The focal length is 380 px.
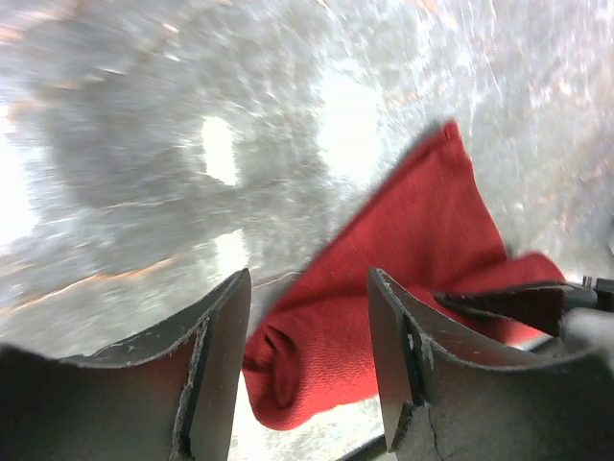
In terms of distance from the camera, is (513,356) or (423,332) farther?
(423,332)

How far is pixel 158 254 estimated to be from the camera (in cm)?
16.0

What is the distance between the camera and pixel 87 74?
12.8 cm

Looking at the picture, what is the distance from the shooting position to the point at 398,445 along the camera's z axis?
96mm

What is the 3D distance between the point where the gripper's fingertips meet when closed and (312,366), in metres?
0.056

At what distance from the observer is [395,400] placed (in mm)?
99

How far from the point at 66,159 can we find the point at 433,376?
0.451 feet

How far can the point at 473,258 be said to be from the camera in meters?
0.267

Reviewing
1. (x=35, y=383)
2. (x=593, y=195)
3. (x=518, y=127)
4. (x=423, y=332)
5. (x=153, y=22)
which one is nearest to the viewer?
(x=35, y=383)

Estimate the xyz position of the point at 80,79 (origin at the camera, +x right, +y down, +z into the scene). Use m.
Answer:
(-0.080, -0.052, 0.128)

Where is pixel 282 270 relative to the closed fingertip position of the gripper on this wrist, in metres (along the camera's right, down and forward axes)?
(-0.014, 0.001, 0.047)

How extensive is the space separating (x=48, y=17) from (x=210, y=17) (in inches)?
2.08

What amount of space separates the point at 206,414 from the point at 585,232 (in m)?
0.417

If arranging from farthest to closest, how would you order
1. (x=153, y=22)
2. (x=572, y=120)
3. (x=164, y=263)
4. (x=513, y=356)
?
(x=572, y=120), (x=164, y=263), (x=153, y=22), (x=513, y=356)

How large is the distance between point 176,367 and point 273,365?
5.21 inches

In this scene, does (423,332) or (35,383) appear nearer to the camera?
(35,383)

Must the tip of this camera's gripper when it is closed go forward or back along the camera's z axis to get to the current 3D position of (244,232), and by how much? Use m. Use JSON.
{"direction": "forward", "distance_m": 0.029}

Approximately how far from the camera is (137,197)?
14.9cm

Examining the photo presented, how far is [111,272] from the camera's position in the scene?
15.2cm

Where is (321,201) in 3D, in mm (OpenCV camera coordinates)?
(5, -16, 195)

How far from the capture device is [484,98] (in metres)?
0.236

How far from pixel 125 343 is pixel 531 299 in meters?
0.207

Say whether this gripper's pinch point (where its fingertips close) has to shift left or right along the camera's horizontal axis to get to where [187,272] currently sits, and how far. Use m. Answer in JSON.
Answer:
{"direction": "left", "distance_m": 0.055}

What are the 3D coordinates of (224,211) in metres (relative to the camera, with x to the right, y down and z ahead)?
(-0.039, -0.009, 0.170)

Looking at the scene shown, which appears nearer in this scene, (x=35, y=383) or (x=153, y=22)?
(x=35, y=383)

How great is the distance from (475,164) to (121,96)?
0.213 meters

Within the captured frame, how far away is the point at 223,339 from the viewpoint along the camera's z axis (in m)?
0.101
